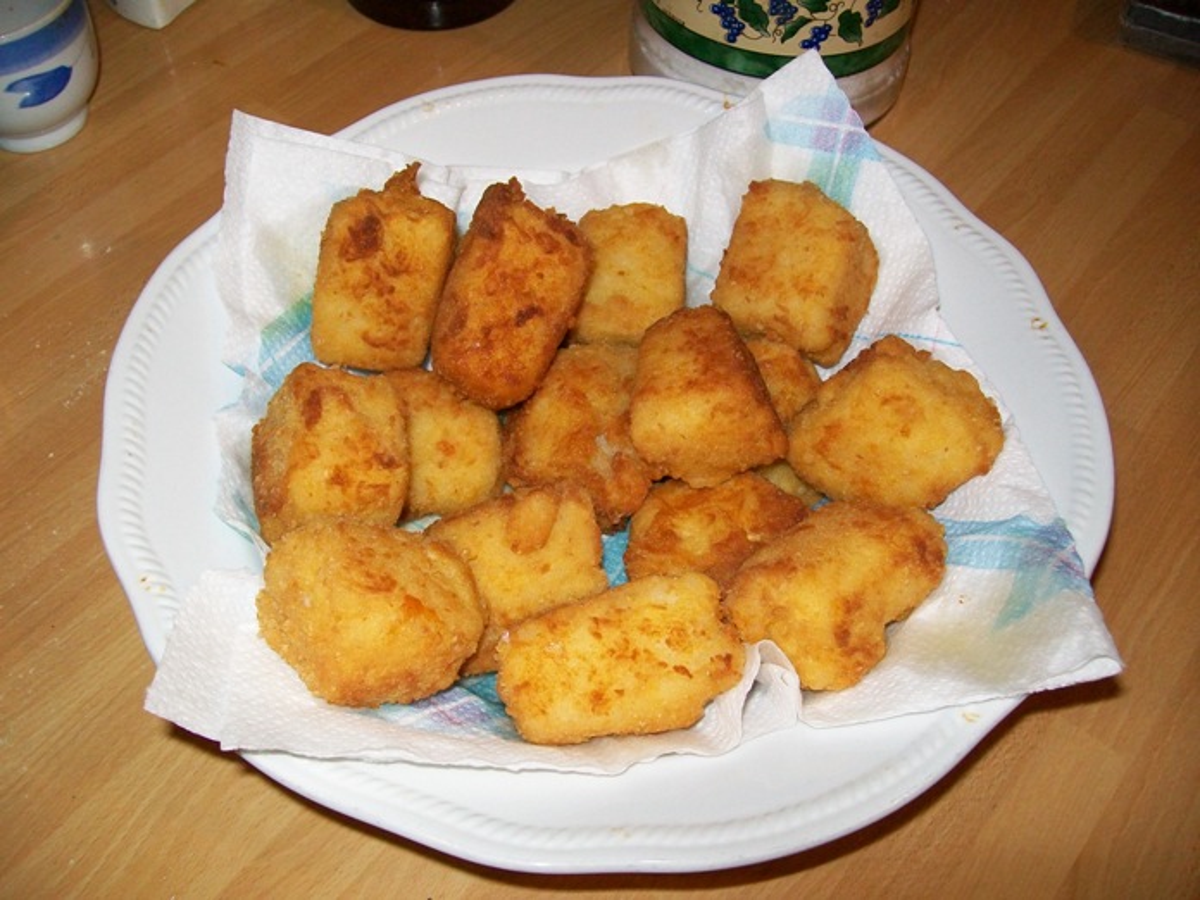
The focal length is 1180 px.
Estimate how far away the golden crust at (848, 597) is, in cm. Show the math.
Endpoints: (940, 526), (801, 690)
Physical size ~ 5.2 cm
Size in the image = sqrt((940 - 801)**2 + (690 - 526)**2) = 215 px
Depth = focal length * physical size / size in the image = 1180 * 5.2 / 215 = 28.5 cm
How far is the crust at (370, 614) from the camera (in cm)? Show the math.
Endpoints: (256, 617), (484, 617)
Physical size ~ 5.9 cm
Size in the image = 484 - 256 = 228 px
Depth = focal length * physical size / size in the image = 1180 * 5.9 / 228 = 30.5 cm
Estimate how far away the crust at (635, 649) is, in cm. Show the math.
Endpoints: (507, 713), (733, 627)
Physical size ~ 5.7 cm
Size in the image = sqrt((733 - 507)**2 + (713 - 627)**2) = 242 px
Depth = focal length * physical size / size in the image = 1180 * 5.7 / 242 = 27.8 cm
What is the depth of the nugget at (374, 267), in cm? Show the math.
Endpoints: (415, 162), (380, 372)
Physical size ~ 6.9 cm
Size in the image = sqrt((415 - 380)**2 + (372 - 162)**2) = 213 px
Depth = focal length * physical size / size in the image = 1180 * 6.9 / 213 = 38.2 cm
